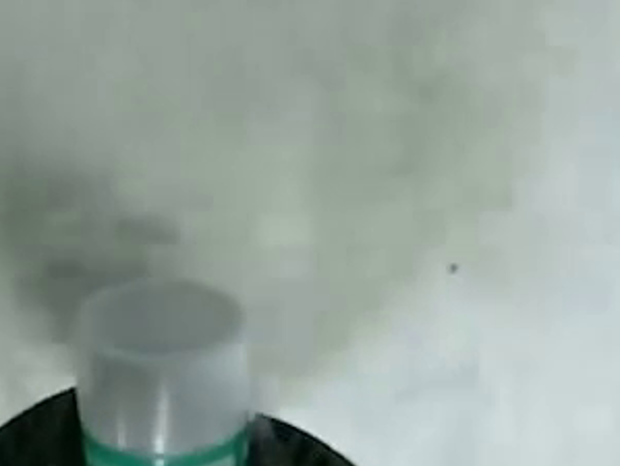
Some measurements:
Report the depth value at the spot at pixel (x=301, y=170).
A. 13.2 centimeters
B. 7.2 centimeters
A.
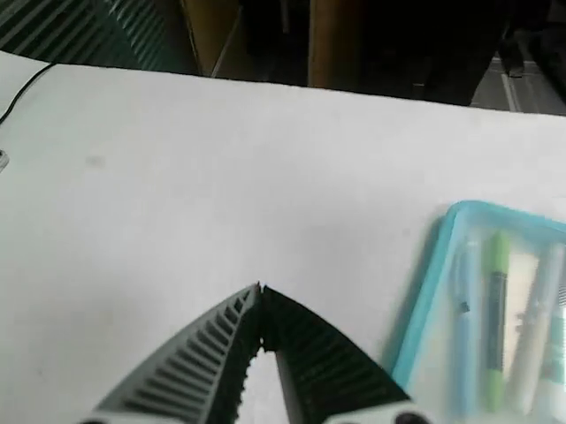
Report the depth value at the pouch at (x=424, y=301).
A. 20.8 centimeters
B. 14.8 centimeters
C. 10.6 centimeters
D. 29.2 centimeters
D.
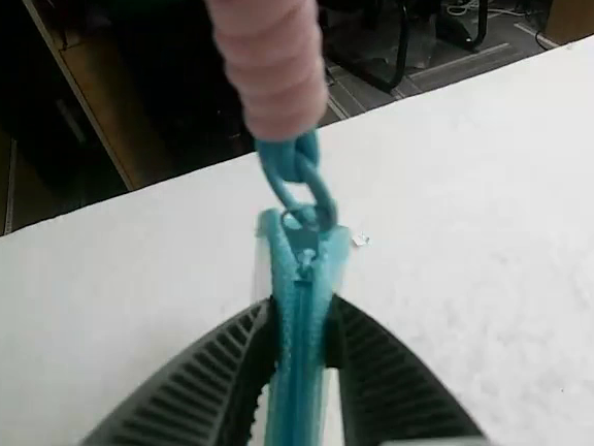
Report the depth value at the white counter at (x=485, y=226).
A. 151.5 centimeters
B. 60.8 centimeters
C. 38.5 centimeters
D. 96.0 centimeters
C.
